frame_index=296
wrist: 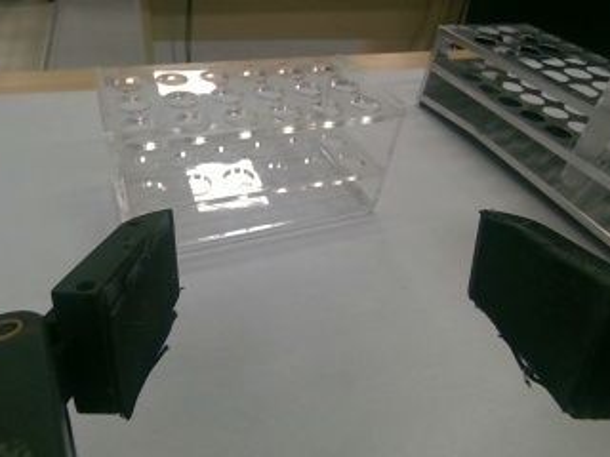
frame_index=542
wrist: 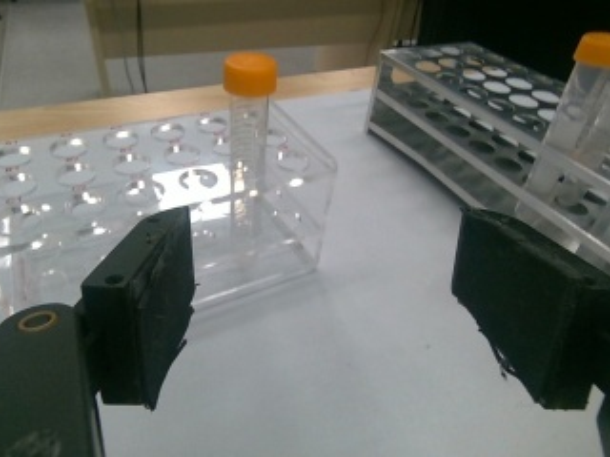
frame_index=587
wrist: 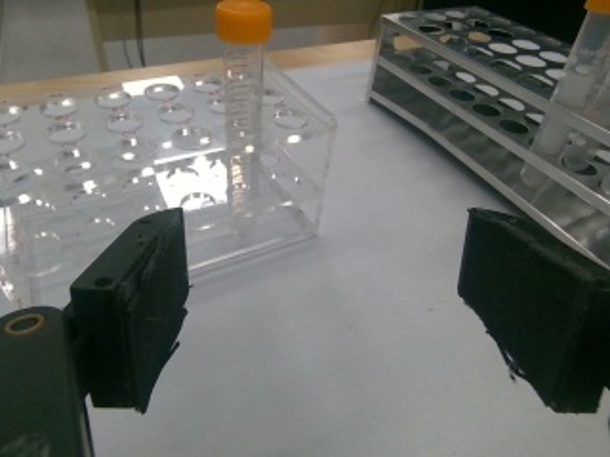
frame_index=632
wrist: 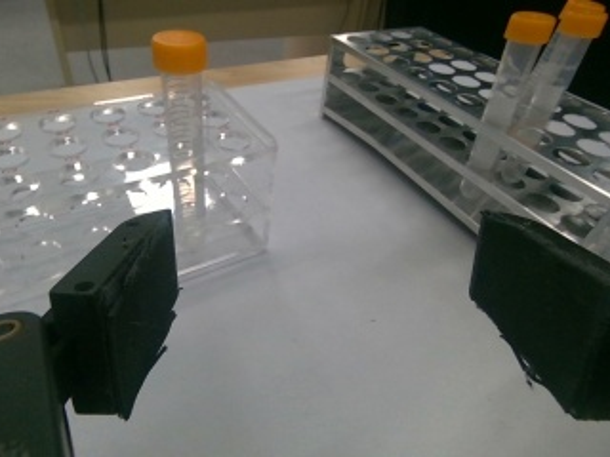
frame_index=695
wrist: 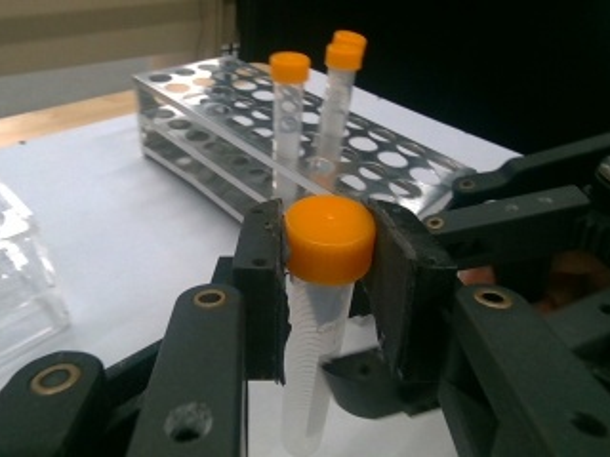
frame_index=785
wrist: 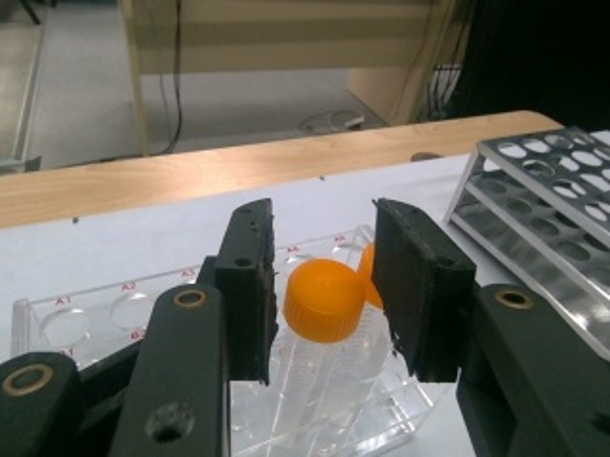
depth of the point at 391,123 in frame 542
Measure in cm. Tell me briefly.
That's 35.8 cm.
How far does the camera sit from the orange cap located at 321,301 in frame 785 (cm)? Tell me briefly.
The depth is 10.4 cm.
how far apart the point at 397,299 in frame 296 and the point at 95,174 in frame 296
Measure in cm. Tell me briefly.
20.6 cm or so.
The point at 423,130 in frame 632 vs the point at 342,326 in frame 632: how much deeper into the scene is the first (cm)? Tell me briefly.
Around 9.4 cm deeper.
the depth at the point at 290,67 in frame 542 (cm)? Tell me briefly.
I'd say 224.0 cm.
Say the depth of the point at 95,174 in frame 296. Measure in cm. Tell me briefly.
The depth is 26.6 cm.
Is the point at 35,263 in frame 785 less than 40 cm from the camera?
Yes
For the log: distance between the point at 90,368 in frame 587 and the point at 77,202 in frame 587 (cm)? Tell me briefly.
Looks like 11.4 cm.
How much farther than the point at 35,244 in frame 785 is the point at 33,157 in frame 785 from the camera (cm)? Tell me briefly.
Around 120.8 cm deeper.
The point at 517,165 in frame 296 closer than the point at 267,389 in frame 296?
No
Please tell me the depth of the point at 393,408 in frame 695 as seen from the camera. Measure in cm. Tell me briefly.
It's 11.2 cm away.
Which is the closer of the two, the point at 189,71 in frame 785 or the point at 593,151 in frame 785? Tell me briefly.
The point at 593,151 in frame 785 is closest.
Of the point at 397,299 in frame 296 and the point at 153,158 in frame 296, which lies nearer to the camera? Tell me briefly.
That's the point at 153,158 in frame 296.
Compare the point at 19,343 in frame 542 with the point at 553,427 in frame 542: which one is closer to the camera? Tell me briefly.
The nearer one is the point at 19,343 in frame 542.
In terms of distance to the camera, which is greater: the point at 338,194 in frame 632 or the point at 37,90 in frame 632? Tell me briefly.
The point at 37,90 in frame 632, it's more distant.
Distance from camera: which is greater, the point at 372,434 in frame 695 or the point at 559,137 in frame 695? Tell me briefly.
That's the point at 559,137 in frame 695.
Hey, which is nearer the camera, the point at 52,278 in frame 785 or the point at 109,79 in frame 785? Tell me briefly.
Going with the point at 52,278 in frame 785.
